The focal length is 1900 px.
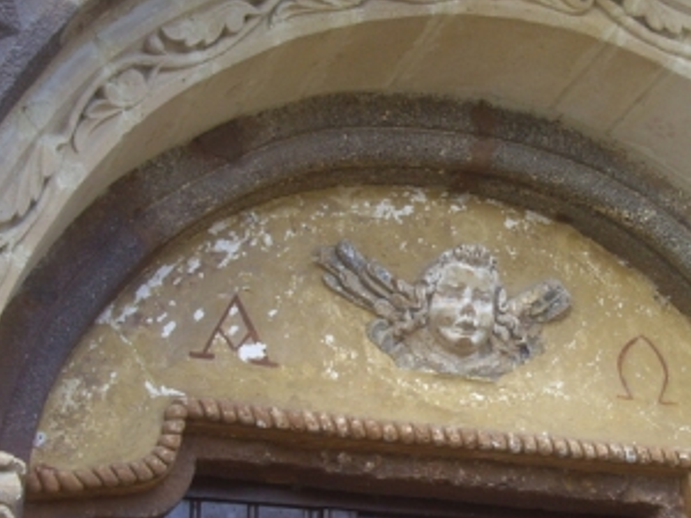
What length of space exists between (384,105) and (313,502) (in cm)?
81

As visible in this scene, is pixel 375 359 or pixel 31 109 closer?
pixel 31 109

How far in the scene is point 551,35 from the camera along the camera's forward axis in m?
3.67

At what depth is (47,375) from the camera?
3.35 metres

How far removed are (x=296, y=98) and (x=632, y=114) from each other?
685mm

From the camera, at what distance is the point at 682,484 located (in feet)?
12.4

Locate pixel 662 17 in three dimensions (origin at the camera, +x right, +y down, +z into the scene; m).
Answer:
(0.61, -0.47, 3.65)

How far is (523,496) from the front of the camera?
3.71 m

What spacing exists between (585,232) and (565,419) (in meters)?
0.44

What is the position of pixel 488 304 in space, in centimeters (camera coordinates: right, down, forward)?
(29, 9, 382)

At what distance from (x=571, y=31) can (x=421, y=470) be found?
35.1 inches

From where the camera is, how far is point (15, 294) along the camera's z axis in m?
3.35

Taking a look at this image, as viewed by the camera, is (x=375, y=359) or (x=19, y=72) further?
(x=375, y=359)

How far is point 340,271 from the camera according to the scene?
3.75 metres

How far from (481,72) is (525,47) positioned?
13 centimetres

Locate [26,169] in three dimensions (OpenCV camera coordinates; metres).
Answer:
(-0.50, -0.14, 3.08)

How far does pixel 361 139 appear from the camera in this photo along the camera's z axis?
3.80 meters

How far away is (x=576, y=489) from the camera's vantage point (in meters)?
3.73

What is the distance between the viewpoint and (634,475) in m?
3.77

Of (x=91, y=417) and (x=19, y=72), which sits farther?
(x=91, y=417)

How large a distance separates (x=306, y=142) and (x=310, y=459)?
2.06 ft
